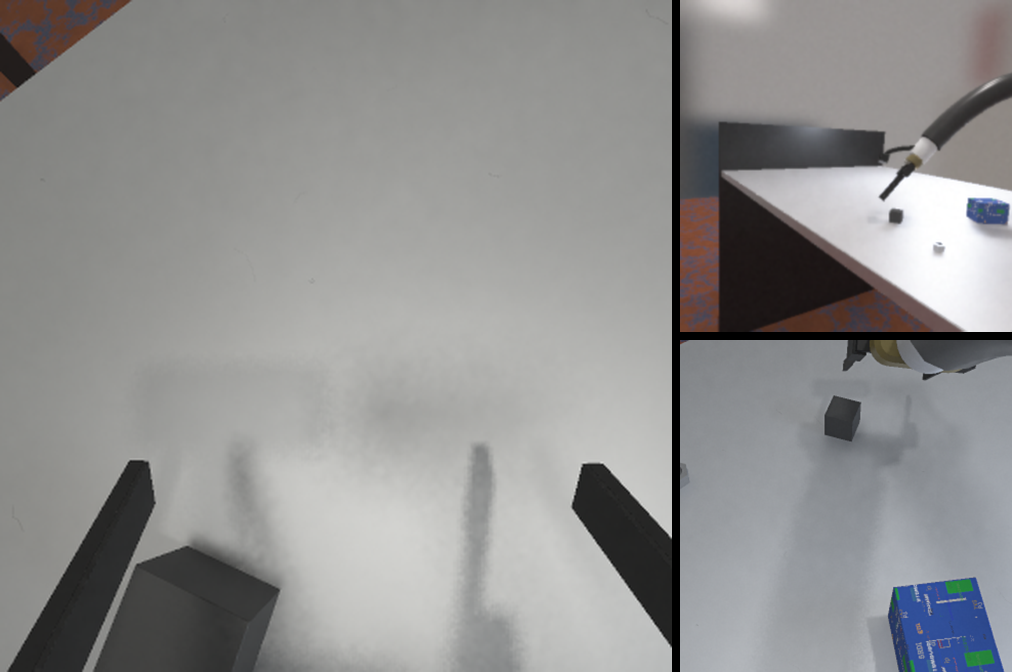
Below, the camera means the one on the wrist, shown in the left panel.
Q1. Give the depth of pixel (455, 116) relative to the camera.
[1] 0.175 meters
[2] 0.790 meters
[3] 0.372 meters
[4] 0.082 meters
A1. [1]

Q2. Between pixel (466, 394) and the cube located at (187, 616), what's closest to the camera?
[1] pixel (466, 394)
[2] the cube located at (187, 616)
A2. [2]

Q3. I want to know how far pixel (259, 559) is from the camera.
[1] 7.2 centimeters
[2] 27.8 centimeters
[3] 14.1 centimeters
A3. [3]

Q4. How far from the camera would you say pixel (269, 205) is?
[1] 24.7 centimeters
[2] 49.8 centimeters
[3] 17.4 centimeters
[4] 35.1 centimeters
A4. [3]

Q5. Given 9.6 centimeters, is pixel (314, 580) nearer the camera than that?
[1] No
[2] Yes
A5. [1]

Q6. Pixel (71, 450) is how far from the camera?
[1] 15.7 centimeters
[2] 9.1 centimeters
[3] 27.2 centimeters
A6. [1]

